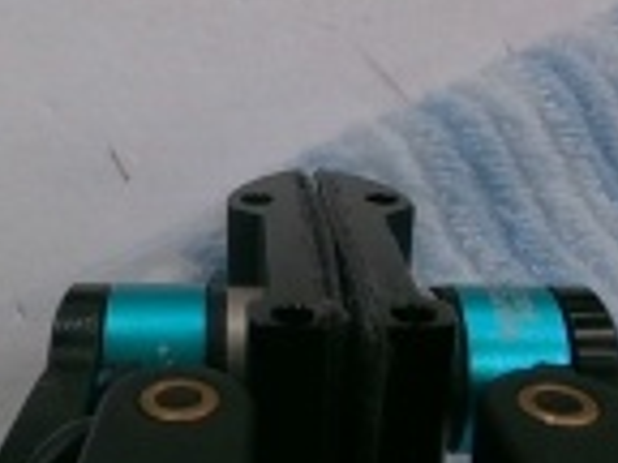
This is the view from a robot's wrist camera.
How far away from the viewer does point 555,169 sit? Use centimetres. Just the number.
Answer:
12.0
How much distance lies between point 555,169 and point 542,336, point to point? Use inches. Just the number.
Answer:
1.7
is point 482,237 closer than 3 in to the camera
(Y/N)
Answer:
N
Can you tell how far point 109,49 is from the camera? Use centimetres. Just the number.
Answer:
13.2
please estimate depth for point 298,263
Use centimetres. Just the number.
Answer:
8.4
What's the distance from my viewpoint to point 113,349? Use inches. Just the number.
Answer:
3.1
